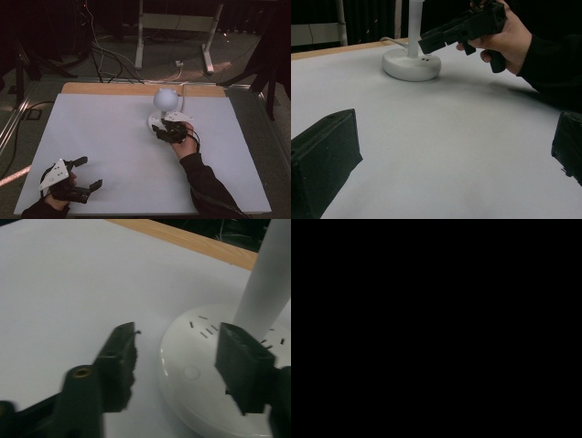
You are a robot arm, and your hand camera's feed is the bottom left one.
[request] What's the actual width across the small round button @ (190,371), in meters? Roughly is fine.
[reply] 0.01 meters
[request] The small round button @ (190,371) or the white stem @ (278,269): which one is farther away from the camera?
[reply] The small round button
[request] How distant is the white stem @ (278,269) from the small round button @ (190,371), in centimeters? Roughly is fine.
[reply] 8 centimeters
